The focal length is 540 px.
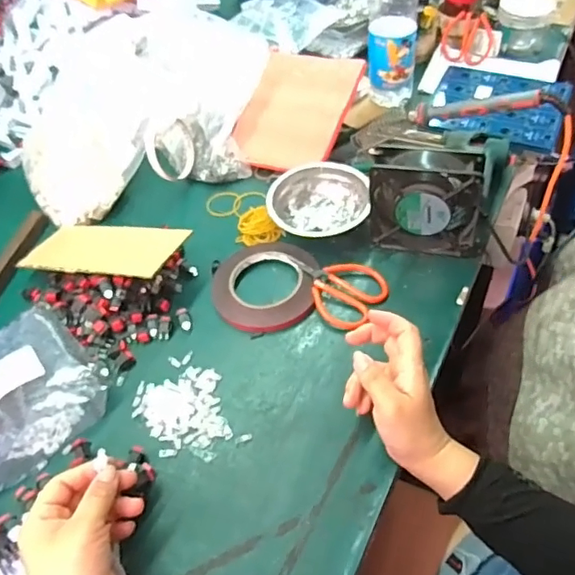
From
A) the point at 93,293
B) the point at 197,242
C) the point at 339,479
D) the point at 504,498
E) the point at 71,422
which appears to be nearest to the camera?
the point at 504,498

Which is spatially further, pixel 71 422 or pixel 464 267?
pixel 464 267

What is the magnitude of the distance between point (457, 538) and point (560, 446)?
0.158 m

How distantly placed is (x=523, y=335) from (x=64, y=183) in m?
0.668

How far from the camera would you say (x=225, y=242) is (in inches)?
27.27

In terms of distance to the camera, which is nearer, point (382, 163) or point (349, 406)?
point (349, 406)

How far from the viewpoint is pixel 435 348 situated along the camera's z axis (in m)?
0.546

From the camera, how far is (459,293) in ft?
1.954

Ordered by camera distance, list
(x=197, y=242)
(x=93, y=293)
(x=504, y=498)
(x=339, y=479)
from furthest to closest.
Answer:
(x=197, y=242) → (x=93, y=293) → (x=339, y=479) → (x=504, y=498)

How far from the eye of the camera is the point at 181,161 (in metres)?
0.796

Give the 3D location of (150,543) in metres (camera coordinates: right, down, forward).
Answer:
(-0.115, 0.222, 0.467)

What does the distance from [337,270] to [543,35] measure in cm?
65.7

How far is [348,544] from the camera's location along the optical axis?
426 mm

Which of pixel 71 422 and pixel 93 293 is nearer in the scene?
pixel 71 422

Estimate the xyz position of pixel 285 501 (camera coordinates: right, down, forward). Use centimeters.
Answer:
(0.1, 18.9, 46.6)

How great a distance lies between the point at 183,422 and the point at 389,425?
210 mm

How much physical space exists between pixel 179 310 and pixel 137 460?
0.179 meters

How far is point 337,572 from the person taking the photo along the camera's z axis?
1.367 feet

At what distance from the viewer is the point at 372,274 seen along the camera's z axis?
61.7 cm

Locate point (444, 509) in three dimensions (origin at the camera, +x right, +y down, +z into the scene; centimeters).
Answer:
(13.6, 19.0, 43.7)

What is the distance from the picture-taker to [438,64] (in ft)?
3.041

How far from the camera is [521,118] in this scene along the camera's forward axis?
0.769 meters

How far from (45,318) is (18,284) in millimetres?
99
